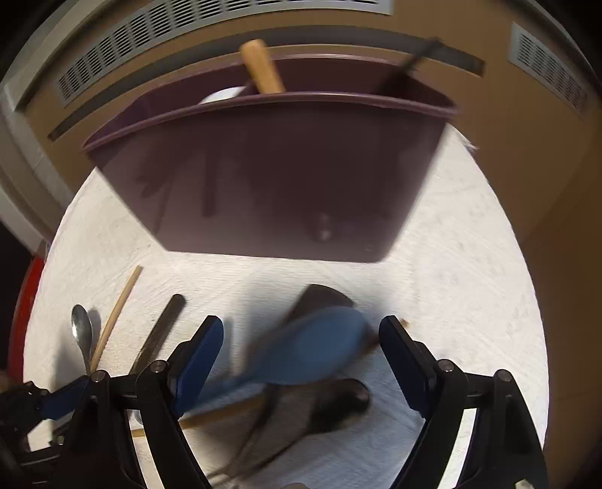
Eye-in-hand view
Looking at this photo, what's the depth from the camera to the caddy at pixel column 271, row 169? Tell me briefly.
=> It's about 3.5 in away.
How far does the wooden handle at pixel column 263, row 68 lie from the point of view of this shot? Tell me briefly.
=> Somewhere near 3.9 in.
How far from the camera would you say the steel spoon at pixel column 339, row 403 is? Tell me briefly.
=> 4.1 in.
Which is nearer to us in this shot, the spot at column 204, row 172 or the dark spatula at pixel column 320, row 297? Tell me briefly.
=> The spot at column 204, row 172 is closest.
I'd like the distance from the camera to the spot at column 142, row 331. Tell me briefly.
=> The spot at column 142, row 331 sits about 5.1 in away.
